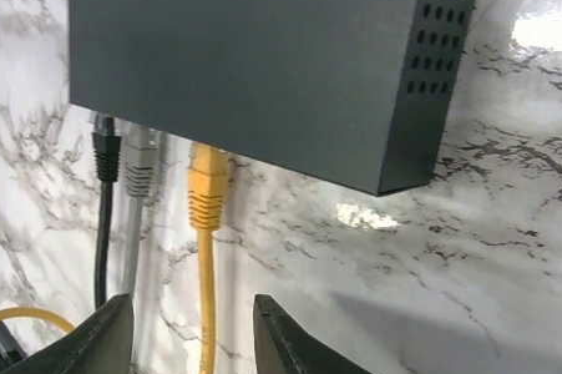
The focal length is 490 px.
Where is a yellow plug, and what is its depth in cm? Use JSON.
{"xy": [209, 162], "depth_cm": 16.4}
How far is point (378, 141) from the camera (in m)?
0.105
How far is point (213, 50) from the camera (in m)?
0.140
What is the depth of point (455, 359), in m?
0.127
